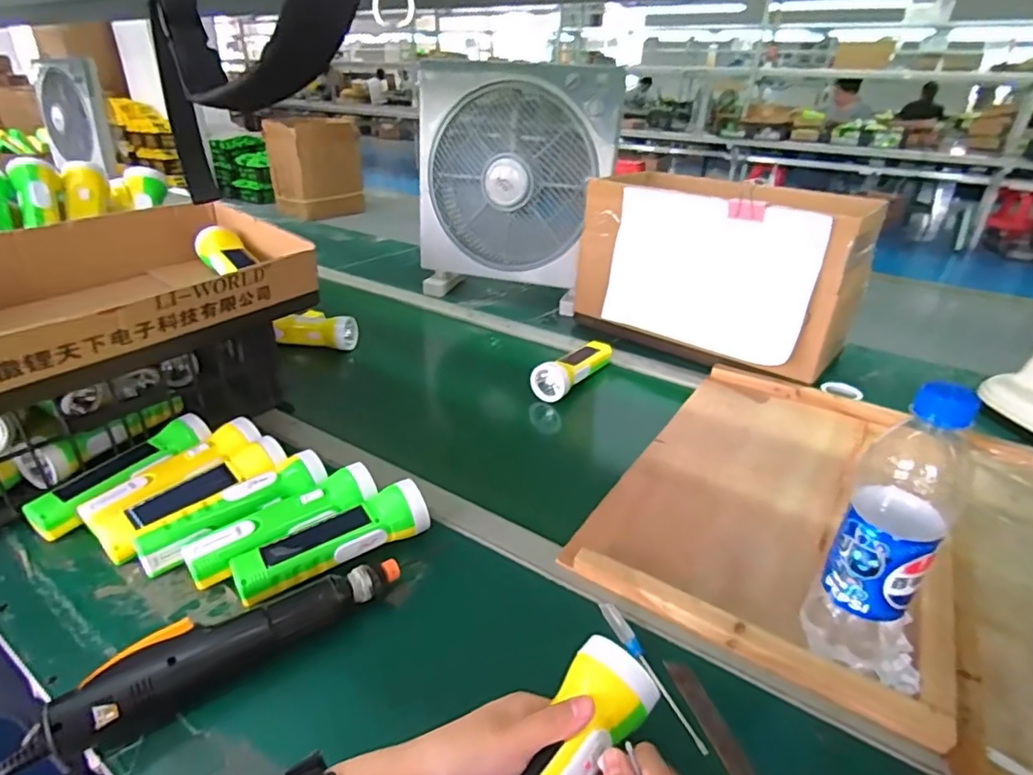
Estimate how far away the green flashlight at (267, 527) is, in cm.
52.5
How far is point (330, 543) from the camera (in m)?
0.49
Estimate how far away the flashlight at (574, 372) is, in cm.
85.7
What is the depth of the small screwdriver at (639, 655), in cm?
43.4
